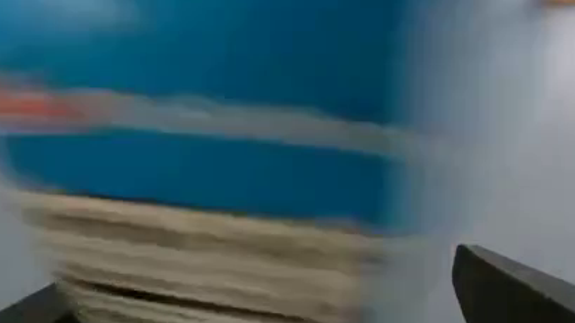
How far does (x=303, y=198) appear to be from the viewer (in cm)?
5.1

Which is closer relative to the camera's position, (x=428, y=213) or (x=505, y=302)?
(x=505, y=302)

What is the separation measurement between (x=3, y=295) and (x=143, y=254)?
11.8cm

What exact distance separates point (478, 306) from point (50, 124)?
0.297ft

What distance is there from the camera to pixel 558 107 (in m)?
0.224

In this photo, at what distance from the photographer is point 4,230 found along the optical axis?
0.538 feet

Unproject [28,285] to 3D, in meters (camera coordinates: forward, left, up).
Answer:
(0.146, 0.086, -0.041)

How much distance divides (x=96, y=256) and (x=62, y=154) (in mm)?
16

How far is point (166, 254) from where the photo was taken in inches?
2.26

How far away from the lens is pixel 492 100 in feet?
0.748

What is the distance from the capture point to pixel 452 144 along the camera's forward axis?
205mm

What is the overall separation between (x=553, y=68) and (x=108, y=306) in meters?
0.257

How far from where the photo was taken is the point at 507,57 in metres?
0.257

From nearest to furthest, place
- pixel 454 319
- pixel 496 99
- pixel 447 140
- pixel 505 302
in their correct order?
pixel 505 302
pixel 454 319
pixel 447 140
pixel 496 99

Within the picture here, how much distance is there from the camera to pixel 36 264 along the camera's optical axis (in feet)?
0.502

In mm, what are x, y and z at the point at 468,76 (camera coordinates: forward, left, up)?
(242, -92, 43)

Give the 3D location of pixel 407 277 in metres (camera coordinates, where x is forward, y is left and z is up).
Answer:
(0.157, -0.041, -0.040)

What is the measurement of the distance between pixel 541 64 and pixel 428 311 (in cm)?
17.0

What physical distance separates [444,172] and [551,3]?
0.607 ft

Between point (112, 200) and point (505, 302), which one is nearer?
point (112, 200)

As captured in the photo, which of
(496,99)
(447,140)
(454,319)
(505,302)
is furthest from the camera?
(496,99)

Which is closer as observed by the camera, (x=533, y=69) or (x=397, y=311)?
(x=397, y=311)

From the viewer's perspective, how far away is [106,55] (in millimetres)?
45
